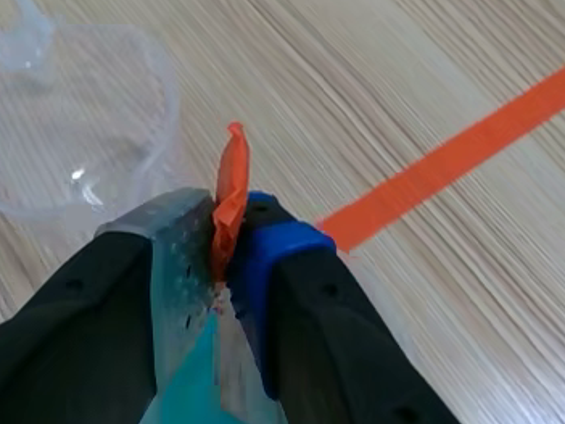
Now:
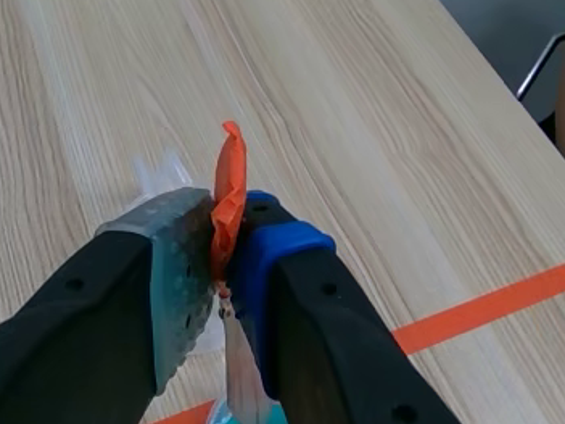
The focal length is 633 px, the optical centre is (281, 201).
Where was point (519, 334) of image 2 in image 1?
out of view
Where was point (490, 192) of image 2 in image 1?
out of view
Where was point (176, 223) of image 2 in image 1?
on the gripper
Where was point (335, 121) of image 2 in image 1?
out of view
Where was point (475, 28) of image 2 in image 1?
out of view
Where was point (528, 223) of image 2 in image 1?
out of view
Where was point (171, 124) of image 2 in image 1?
out of view
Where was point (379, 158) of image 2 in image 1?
out of view
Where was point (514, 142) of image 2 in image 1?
out of view
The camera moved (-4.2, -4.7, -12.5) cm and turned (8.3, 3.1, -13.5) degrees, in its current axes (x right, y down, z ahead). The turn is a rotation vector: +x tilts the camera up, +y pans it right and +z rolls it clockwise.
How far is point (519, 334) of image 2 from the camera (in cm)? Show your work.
Match in image 1: out of view, so can't triangulate
Estimated depth ~ 46.3 cm
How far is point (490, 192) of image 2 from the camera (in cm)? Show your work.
Match in image 1: out of view, so can't triangulate
Estimated depth ~ 53.0 cm
